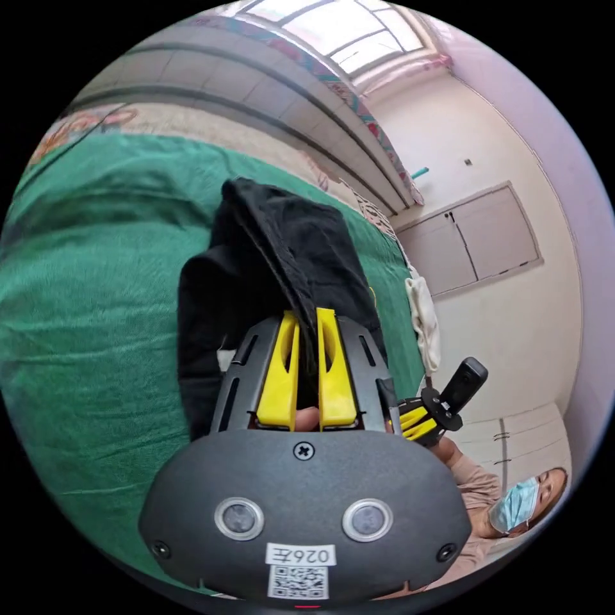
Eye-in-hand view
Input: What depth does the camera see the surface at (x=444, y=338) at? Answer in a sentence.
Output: Along the camera's viewing axis, the surface at (x=444, y=338) is 201.2 cm out.
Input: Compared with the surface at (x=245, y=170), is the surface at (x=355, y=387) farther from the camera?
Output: no
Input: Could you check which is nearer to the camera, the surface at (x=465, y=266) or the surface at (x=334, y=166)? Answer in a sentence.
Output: Measured from the camera, the closer of the surface at (x=465, y=266) and the surface at (x=334, y=166) is the surface at (x=334, y=166).
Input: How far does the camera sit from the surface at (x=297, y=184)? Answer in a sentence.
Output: The camera depth at the surface at (x=297, y=184) is 35.2 cm.
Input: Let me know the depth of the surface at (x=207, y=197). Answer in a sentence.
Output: From the lens, the surface at (x=207, y=197) is about 19.9 cm away.
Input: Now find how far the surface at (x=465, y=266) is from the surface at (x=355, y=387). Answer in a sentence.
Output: The straight-line distance between the surface at (x=355, y=387) and the surface at (x=465, y=266) is 256.9 cm.
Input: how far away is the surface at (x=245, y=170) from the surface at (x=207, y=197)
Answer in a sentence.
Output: The surface at (x=207, y=197) and the surface at (x=245, y=170) are 11.0 cm apart.
